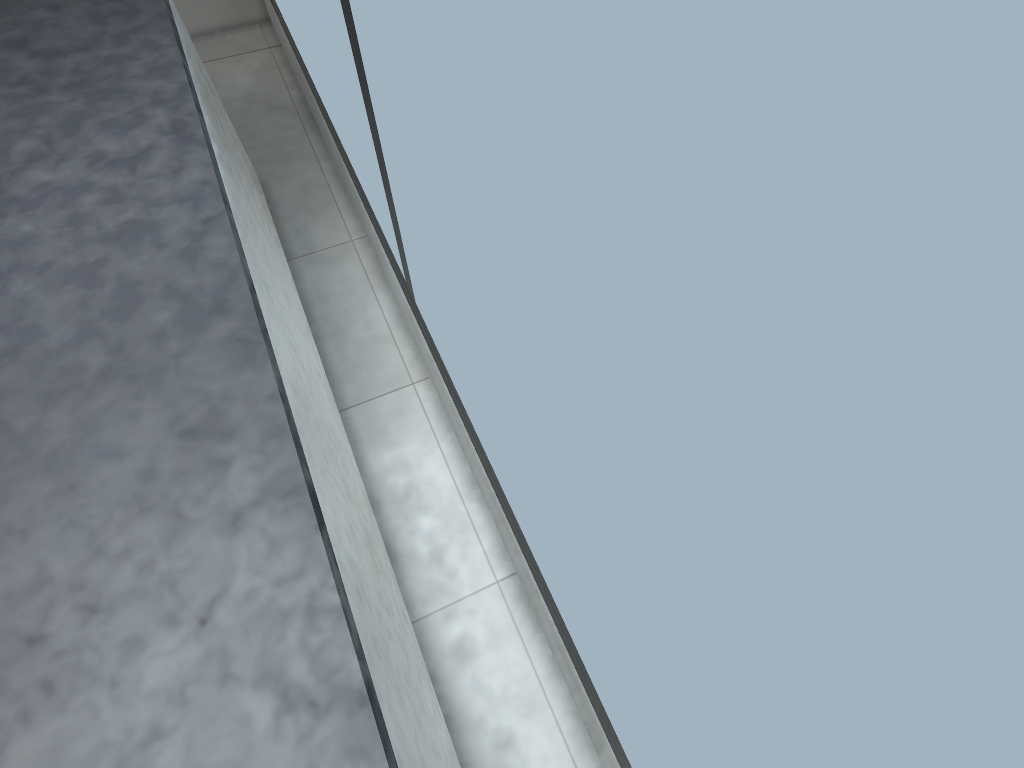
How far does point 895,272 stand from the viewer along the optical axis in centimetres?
8.4

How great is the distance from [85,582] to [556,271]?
2.030ft

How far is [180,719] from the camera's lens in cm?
49.6

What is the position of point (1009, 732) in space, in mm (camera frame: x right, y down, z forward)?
(90, 63, 96)

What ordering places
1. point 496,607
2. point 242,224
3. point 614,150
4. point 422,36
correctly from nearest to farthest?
point 614,150 → point 422,36 → point 242,224 → point 496,607

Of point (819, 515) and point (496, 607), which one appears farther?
point (496, 607)

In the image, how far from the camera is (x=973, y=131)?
0.223 feet

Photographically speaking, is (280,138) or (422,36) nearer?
(422,36)

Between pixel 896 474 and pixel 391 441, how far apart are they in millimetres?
1429

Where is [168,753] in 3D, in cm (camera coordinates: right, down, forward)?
(-31.1, 33.5, 48.4)

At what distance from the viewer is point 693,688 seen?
24.8 centimetres

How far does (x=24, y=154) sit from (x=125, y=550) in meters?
0.705

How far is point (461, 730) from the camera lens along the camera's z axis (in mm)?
1153

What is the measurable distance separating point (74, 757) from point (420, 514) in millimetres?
904

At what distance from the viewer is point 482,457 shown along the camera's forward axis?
0.671 meters

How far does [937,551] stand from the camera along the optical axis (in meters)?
0.096

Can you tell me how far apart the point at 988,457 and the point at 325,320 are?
1.704 metres

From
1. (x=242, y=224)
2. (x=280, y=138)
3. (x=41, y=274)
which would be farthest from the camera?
(x=280, y=138)

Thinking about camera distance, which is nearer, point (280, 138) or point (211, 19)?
point (280, 138)

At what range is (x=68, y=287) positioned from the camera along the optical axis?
724mm

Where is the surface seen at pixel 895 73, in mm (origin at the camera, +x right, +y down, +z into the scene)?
(53, -43, 74)

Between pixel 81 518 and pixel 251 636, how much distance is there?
0.784ft

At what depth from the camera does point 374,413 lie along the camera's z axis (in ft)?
4.924
